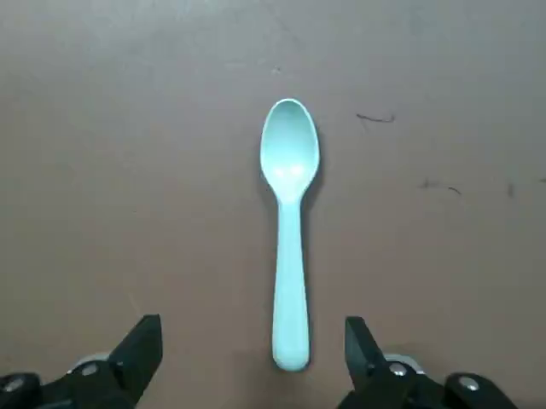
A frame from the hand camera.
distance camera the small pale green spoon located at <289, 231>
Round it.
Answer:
7 in
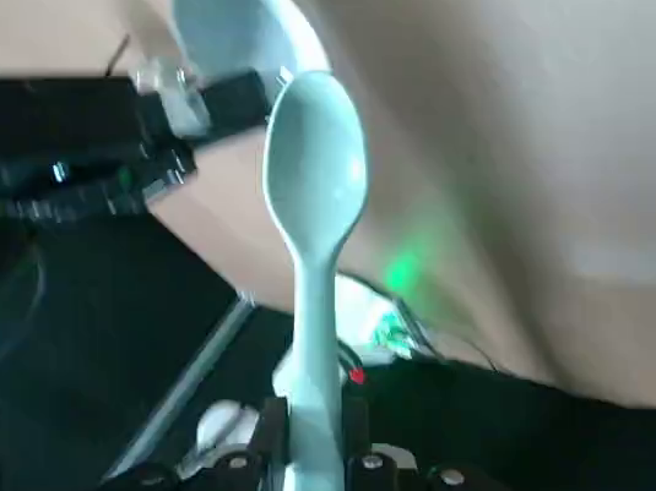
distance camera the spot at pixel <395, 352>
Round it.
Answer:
36 in
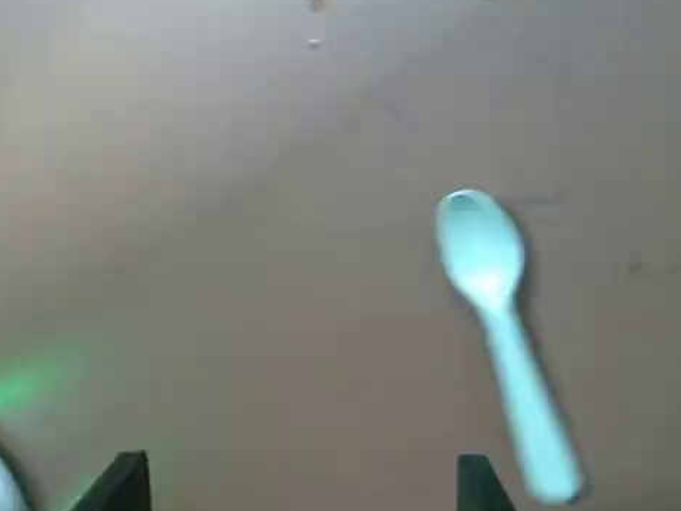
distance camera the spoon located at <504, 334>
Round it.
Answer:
10 in
